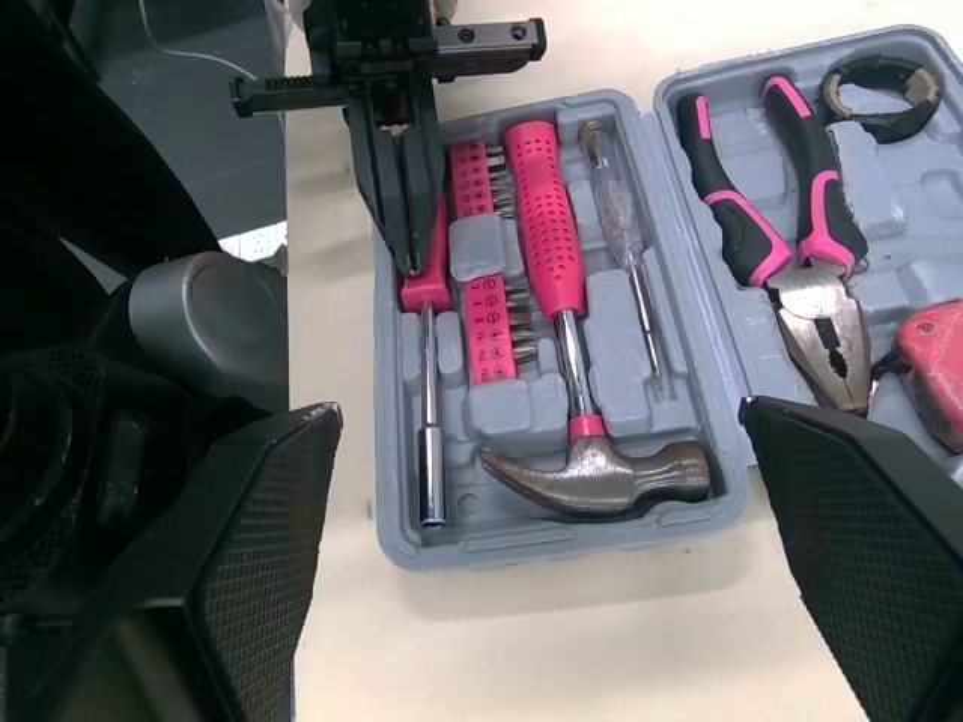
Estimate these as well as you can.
1. Does the pink handle @ [552, 254] measure less than 0.01 m from side to side? Answer yes or no.
no
2. Say the depth of the pink handle @ [552, 254]. Answer in a sentence.
From where the picture was taken, the pink handle @ [552, 254] is about 0.232 m away.
3. The pliers @ [817, 312] is how far from the pink handle @ [552, 254]? Answer in a sentence.
The distance separating the pink handle @ [552, 254] and the pliers @ [817, 312] is roughly 0.096 m.
4. Estimate depth: the pliers. Answer in a sentence.
From the lens, the pliers is about 0.203 m away.
